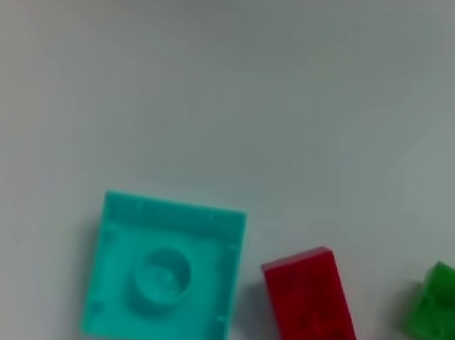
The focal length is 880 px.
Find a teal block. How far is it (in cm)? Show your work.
Position in the image: (166, 265)
Endpoints: (94, 262), (235, 284)
Size in pixels = √((235 - 94)² + (284 - 262)²) = 143 px
Actual size ≈ 3.1 cm
Distance = focal length · actual size / size in pixels = 880 · 3.1 / 143 = 19.1 cm
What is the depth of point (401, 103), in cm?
20.6
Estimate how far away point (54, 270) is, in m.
0.201
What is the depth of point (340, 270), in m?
0.201
